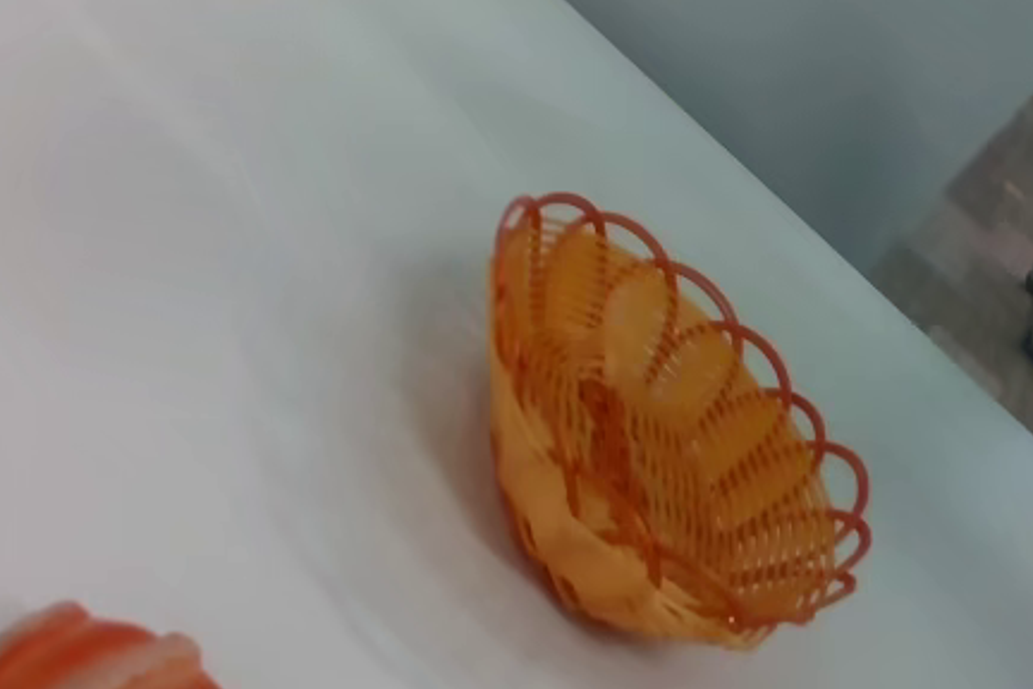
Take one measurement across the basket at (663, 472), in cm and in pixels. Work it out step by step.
True span ≈ 12.9 cm
Edges: (495, 253), (783, 623)
Span in the image = sqrt((783 - 495)^2 + (623 - 253)^2) = 469 px
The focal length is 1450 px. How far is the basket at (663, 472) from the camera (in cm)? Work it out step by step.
Distance from the camera = focal length * true span / span in the image = 1450 * 12.9 / 469 = 39.9 cm
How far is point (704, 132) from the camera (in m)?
0.787
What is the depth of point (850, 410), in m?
0.630
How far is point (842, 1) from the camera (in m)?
0.815
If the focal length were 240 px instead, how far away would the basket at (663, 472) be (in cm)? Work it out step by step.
Distance from the camera = focal length * true span / span in the image = 240 * 12.9 / 469 = 6.6 cm
